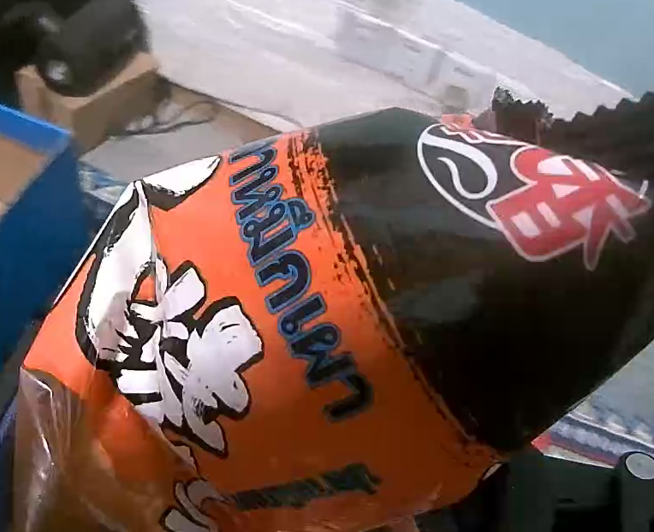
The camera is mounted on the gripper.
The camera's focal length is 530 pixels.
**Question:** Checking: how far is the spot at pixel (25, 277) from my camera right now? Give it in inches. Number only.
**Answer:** 11

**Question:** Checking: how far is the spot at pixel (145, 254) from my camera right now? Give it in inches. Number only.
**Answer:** 3

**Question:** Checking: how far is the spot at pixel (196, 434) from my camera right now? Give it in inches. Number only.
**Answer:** 3

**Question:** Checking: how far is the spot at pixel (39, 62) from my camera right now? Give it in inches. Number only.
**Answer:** 30

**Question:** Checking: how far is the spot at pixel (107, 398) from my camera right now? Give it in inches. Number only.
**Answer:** 3

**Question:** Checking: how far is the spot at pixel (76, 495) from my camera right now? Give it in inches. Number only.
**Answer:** 3

